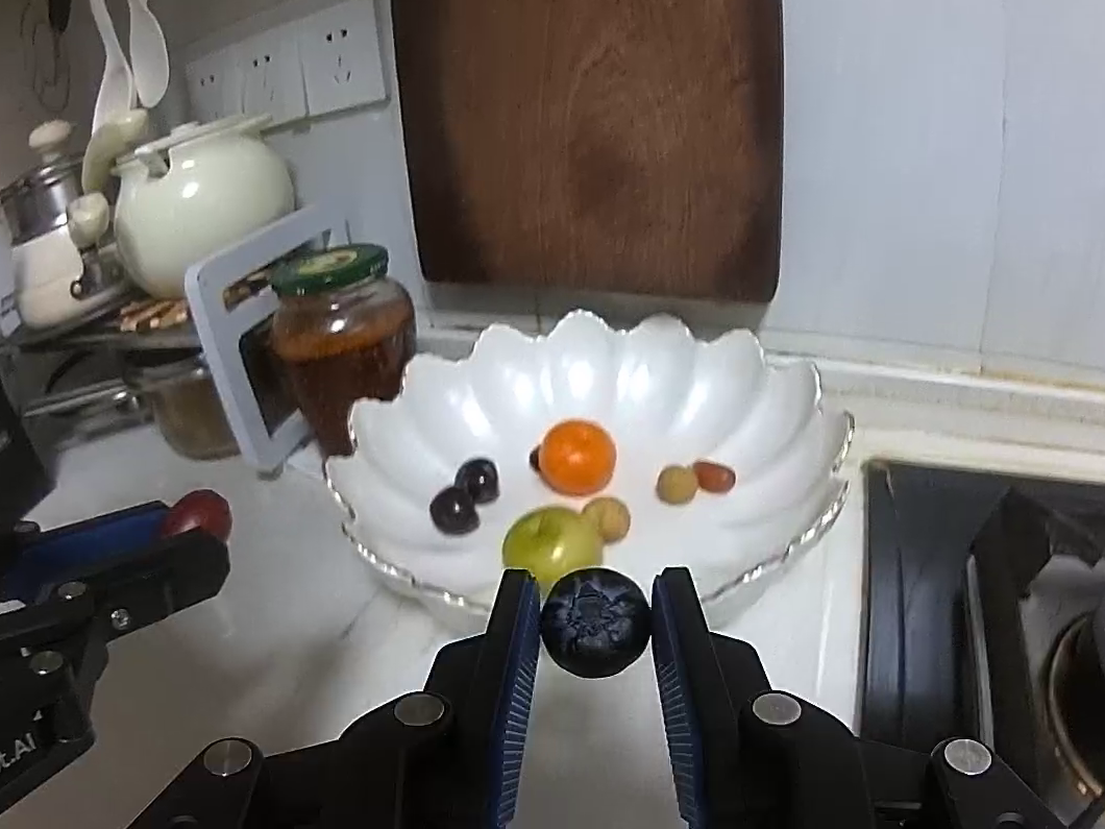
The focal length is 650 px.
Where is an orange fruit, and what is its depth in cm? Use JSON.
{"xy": [575, 452], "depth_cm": 37.2}
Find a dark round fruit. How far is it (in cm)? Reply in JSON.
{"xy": [593, 620], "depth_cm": 11.9}
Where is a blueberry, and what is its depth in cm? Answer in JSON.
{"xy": [455, 508], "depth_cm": 35.3}
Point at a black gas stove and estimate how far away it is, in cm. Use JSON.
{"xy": [1067, 644], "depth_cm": 23.6}
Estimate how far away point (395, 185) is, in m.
0.487
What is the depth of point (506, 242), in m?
0.445
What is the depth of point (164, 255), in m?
0.394
